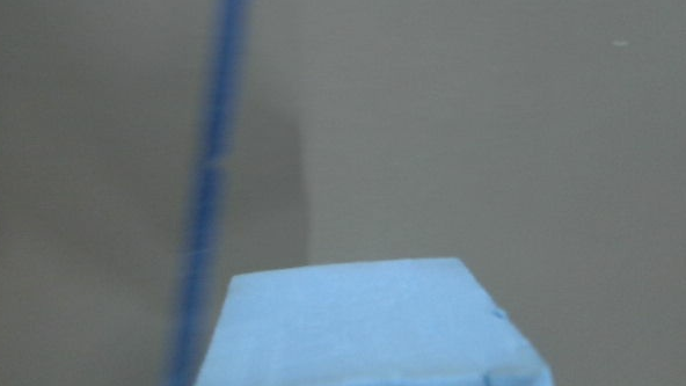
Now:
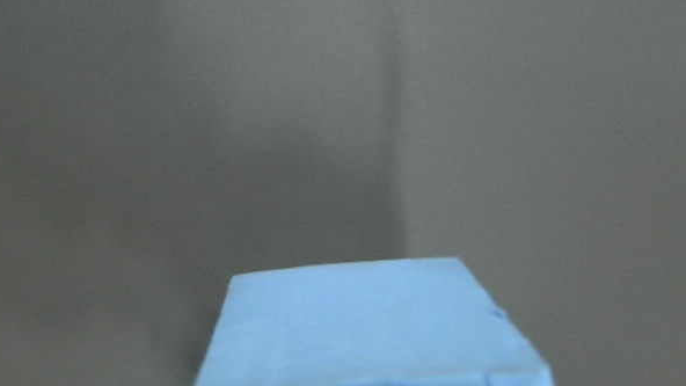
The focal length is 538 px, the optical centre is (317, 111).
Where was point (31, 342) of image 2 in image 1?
hidden
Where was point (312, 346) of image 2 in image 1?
moved
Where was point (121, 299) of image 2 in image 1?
hidden
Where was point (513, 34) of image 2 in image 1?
out of view
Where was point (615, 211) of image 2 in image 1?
out of view
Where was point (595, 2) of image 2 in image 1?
out of view
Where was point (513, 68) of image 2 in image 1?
out of view
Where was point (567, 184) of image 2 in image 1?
out of view
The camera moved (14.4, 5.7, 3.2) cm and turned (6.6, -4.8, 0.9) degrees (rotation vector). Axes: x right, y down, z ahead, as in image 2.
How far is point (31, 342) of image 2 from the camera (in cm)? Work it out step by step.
Match in image 1: hidden, so can't triangulate
Depth by eye ~ 17.4 cm
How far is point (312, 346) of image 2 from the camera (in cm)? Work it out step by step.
Match in image 1: it moved, so can't triangulate
Depth by eye ~ 11.3 cm
